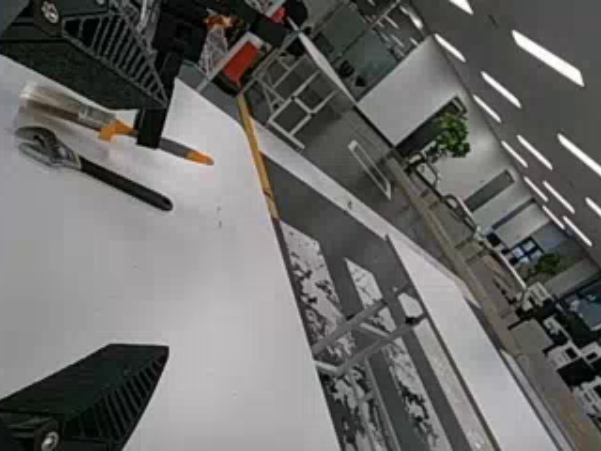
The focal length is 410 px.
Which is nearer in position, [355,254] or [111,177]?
[111,177]

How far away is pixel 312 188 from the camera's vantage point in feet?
11.868

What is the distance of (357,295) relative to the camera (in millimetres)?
2871

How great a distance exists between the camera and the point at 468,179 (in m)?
7.621

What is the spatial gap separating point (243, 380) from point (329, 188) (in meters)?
3.565

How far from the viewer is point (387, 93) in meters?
6.965

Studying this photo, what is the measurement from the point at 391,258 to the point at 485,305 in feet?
9.795

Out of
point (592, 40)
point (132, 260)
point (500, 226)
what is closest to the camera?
point (132, 260)

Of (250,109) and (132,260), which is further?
(250,109)

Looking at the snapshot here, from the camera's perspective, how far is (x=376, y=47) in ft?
22.220

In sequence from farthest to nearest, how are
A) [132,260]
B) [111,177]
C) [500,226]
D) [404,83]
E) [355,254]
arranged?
[500,226] → [404,83] → [355,254] → [111,177] → [132,260]

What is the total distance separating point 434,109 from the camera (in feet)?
23.006

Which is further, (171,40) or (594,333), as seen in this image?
(594,333)

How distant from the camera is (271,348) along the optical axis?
0.542 metres

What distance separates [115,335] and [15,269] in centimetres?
10.0

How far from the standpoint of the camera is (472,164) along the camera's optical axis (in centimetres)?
751.3

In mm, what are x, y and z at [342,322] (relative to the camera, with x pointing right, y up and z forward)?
(254, -577, 2431)

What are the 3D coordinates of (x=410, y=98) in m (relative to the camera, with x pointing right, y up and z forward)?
(1.904, 2.198, 6.966)

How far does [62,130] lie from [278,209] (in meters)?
2.289

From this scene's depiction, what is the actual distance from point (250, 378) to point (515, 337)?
650.5cm

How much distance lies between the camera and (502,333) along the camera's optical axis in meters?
5.823

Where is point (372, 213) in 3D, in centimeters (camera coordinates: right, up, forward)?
(83.2, 14.1, 465.6)

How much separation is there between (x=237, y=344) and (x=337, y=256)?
2576 millimetres
